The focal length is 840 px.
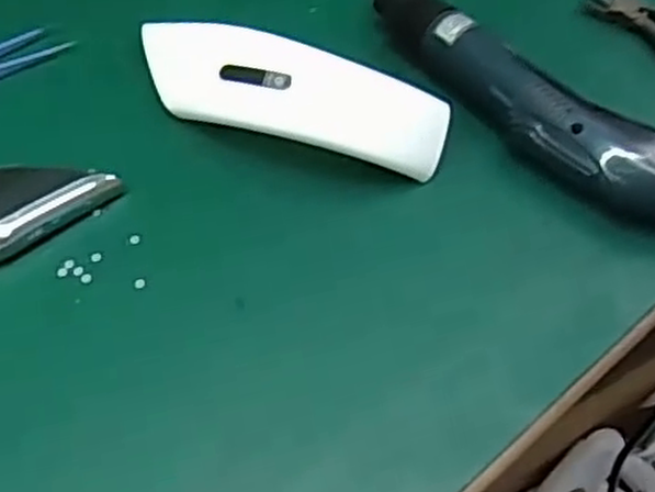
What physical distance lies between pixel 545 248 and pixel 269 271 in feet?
0.433

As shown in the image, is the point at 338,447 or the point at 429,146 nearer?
the point at 338,447

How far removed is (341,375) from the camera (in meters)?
0.361

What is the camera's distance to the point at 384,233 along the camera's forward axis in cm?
40.1

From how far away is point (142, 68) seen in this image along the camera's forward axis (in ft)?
1.463

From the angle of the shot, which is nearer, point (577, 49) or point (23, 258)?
point (23, 258)

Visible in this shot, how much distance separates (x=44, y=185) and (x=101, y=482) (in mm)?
146

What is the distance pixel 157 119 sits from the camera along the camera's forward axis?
43.1 centimetres

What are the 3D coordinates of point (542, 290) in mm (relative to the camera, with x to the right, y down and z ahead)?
(101, 20, 389)

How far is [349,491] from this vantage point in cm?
32.8

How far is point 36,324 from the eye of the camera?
0.371 metres

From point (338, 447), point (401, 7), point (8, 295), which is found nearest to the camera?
point (338, 447)

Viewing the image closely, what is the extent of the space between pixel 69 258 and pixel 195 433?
0.104 m

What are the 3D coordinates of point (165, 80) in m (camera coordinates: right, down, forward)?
(-0.084, -0.086, 0.435)

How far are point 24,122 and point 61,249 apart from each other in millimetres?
81

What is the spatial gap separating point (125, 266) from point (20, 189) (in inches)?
2.63

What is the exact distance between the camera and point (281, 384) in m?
0.358

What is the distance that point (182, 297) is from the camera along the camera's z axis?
1.244 feet

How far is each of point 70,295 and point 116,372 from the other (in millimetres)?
45

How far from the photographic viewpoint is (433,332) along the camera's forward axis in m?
0.380

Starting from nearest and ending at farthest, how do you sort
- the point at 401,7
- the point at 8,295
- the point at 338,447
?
the point at 338,447 → the point at 8,295 → the point at 401,7

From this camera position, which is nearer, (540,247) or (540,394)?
(540,394)

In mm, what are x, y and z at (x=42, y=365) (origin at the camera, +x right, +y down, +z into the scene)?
(-117, 48, 361)
